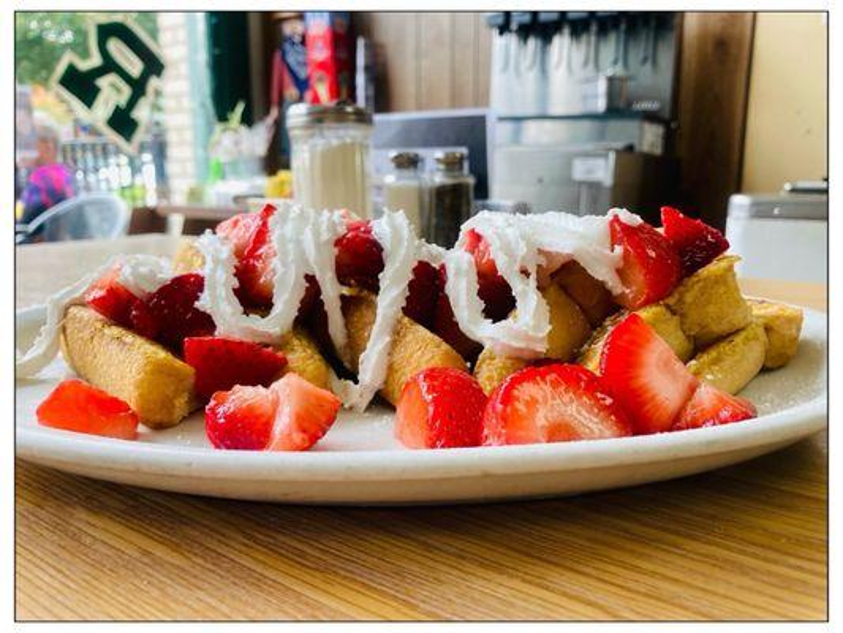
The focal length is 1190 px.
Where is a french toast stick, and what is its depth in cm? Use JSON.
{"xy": [290, 344], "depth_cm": 47.3}
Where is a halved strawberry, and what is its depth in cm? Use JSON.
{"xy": [552, 409], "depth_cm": 38.7}
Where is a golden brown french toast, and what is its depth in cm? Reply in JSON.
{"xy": [128, 367], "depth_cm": 45.1}
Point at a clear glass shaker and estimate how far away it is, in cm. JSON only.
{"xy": [331, 157], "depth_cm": 96.0}
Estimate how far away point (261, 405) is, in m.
0.408
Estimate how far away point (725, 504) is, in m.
0.383
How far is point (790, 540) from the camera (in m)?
0.363
